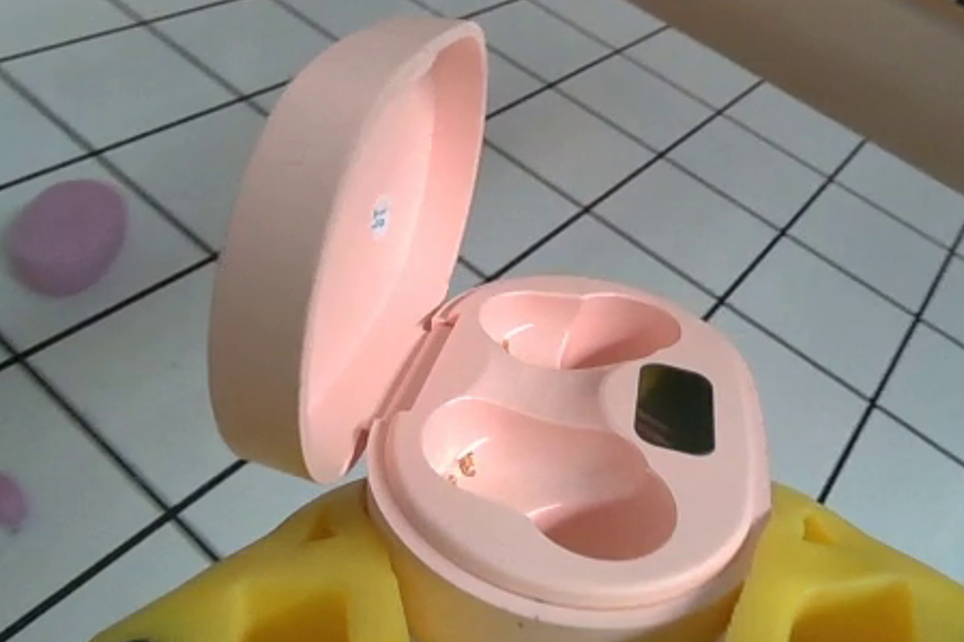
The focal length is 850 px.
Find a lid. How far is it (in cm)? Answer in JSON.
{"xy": [303, 376], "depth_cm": 6.7}
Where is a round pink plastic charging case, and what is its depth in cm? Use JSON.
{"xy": [593, 537], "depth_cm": 8.2}
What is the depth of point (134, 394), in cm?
35.5
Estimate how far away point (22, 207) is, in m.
0.41
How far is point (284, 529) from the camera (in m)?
0.08
